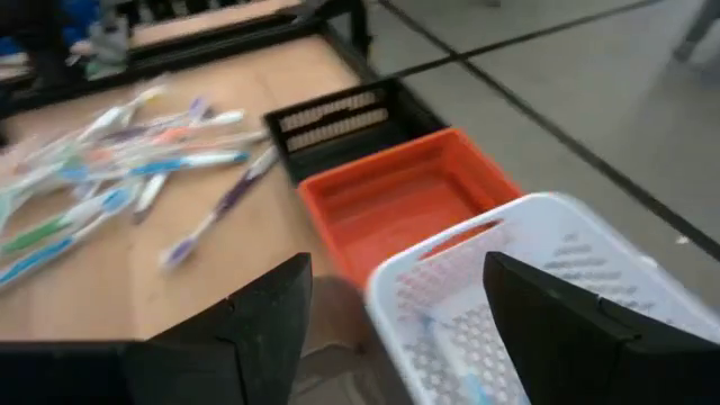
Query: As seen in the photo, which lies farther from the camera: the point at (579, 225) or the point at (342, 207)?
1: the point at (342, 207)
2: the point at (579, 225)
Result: 1: the point at (342, 207)
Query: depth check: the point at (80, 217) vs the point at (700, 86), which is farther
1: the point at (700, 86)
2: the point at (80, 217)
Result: 1: the point at (700, 86)
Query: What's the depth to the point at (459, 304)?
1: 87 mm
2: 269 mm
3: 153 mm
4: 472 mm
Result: 2: 269 mm
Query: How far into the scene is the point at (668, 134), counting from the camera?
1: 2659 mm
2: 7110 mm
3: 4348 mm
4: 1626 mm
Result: 4: 1626 mm
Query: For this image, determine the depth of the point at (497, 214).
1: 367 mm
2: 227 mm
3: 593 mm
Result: 2: 227 mm
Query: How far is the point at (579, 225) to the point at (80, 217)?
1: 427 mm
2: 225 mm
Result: 1: 427 mm
